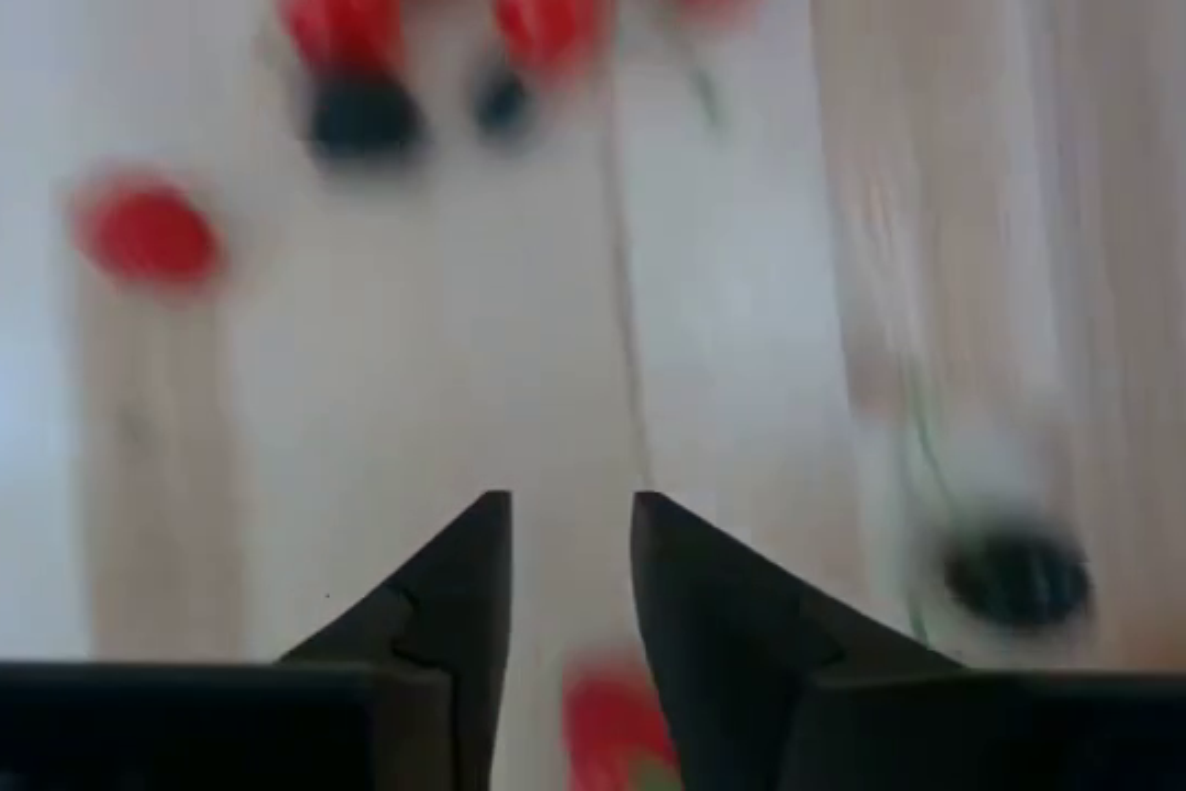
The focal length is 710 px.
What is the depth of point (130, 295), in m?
0.17
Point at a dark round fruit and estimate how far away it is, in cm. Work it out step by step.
Pixel: (1015, 570)
Edges: (988, 621), (1047, 532)
Span in the image = sqrt((1047 - 988)^2 + (621 - 532)^2) = 107 px
True span: about 2.0 cm
Depth = focal length * true span / span in the image = 710 * 2.0 / 107 = 13.3 cm
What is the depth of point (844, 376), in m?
0.15
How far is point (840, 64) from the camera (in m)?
0.15
